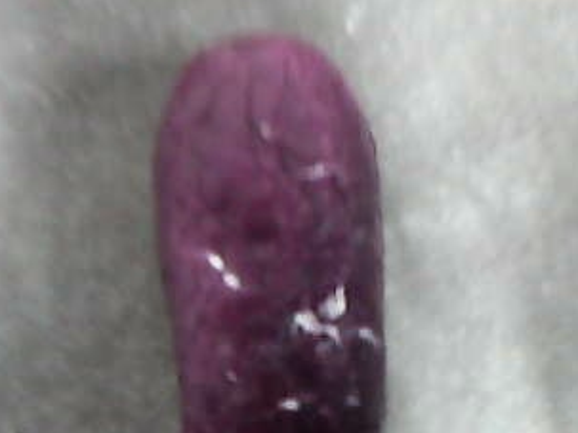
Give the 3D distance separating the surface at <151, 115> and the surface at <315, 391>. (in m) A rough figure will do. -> Best guess: 0.08 m.
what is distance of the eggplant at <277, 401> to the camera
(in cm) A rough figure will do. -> That's 13 cm.
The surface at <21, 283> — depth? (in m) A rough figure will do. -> The surface at <21, 283> sits about 0.18 m away.
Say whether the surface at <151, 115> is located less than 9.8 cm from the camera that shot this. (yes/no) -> No.
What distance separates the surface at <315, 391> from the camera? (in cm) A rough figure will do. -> Maybe 13 cm.
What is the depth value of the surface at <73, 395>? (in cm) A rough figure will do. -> I'd say 17 cm.
